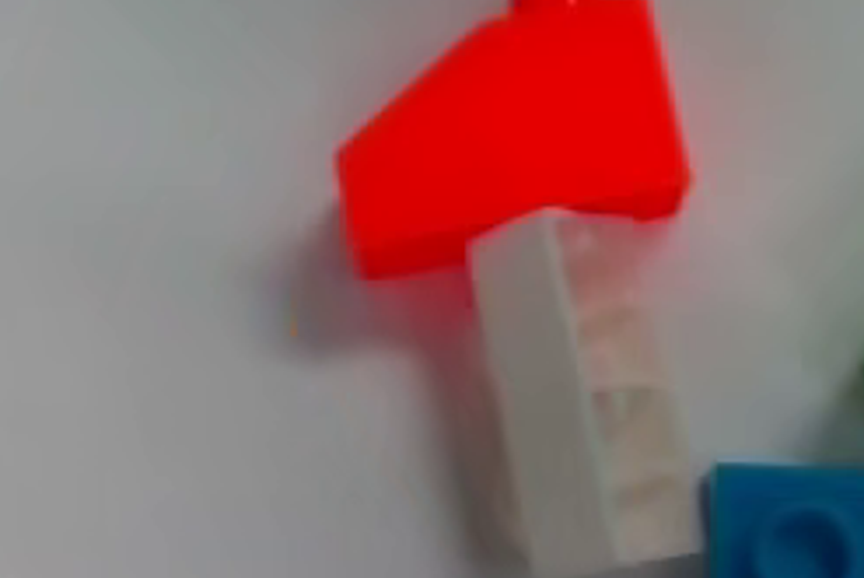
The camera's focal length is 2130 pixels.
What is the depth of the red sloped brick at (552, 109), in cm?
19.5
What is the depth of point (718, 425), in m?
0.20
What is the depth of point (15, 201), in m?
0.20
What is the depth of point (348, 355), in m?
0.20
